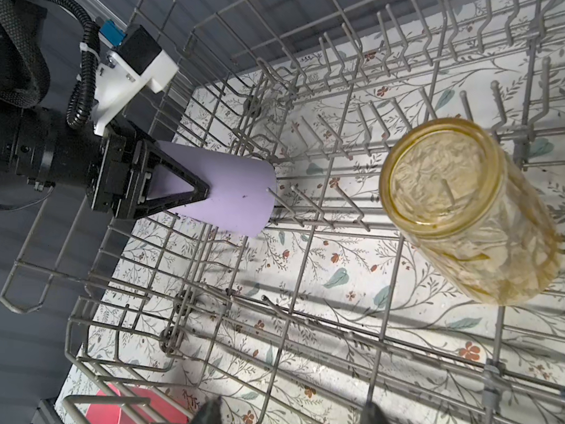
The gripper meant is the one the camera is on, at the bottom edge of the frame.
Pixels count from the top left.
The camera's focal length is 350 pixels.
lateral gap from the gripper to the pink cup @ column 106, row 417: Left by 23 cm
forward gap from the fingertips along the gripper's pointing direction to the pink cup @ column 106, row 417: 22 cm
